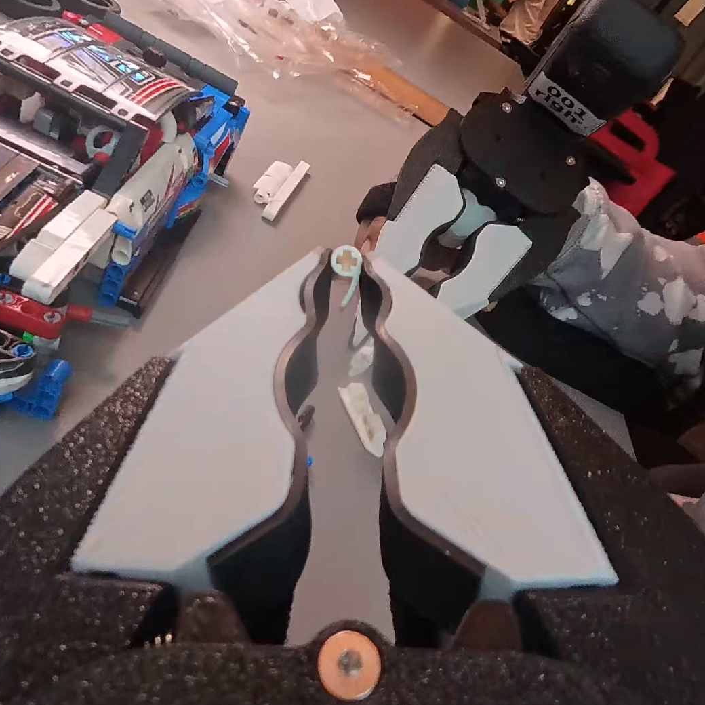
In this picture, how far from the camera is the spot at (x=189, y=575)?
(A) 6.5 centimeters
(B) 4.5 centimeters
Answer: A
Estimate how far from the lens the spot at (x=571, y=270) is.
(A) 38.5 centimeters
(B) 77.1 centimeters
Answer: A
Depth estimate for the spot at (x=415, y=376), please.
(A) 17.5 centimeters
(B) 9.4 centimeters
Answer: B
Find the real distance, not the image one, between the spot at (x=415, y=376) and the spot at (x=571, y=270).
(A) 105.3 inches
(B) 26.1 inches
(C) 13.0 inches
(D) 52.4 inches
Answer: C
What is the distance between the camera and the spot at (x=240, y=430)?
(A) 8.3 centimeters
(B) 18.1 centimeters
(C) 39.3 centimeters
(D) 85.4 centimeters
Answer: A
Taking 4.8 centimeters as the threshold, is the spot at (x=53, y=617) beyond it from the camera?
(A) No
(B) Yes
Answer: B
